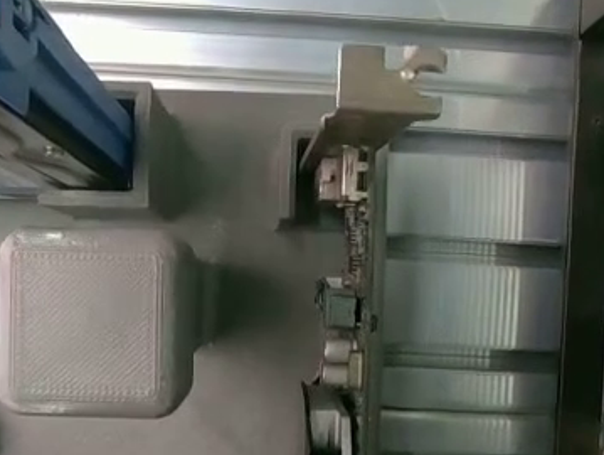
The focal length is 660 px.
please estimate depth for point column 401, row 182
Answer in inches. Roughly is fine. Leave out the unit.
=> 10
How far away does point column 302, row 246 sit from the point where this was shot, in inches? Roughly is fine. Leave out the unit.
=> 9
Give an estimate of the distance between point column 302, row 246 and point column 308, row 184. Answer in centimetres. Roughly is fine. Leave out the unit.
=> 4
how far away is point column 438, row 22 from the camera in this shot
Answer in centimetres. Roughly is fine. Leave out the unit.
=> 26
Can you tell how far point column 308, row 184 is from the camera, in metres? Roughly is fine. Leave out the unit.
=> 0.21
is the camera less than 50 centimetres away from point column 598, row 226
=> yes
